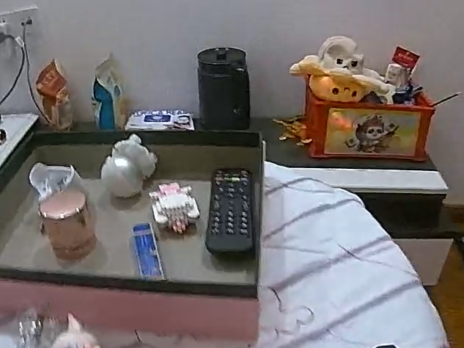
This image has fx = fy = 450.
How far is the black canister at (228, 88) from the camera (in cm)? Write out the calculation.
Actual span ≈ 13.7 cm
Edges: (198, 89), (249, 88)
Apparent span = sqrt((249 - 198)^2 + (89 - 88)^2) = 51 px
Depth = focal length * actual span / apparent span = 450 * 13.7 / 51 = 120.9 cm
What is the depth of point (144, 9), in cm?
117.7
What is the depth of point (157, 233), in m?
0.452
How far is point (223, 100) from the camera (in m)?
1.161
